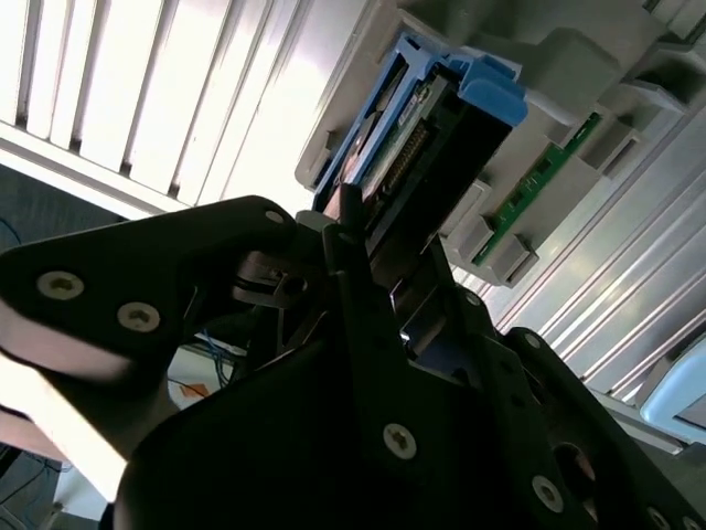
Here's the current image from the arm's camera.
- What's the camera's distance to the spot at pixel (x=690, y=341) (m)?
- Roughly 0.420 meters
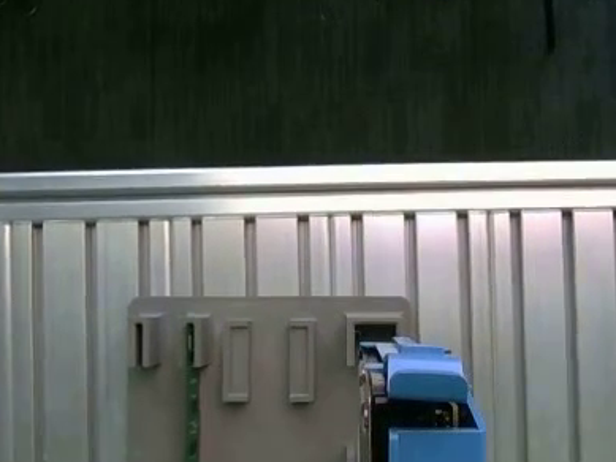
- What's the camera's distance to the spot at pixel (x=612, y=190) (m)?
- Roughly 0.456 meters
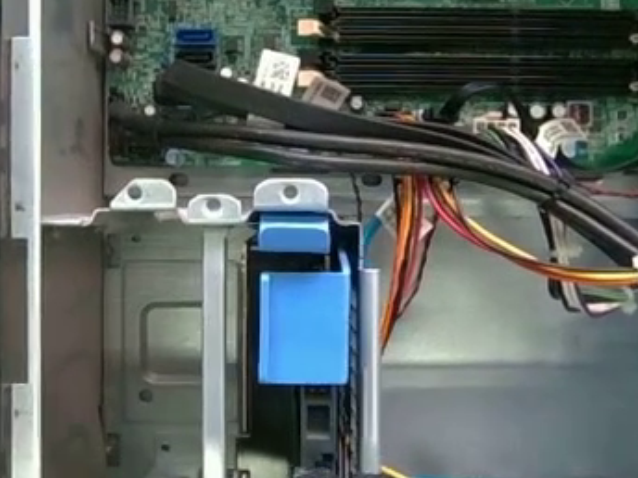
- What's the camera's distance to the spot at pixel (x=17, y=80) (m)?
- Roughly 0.156 meters
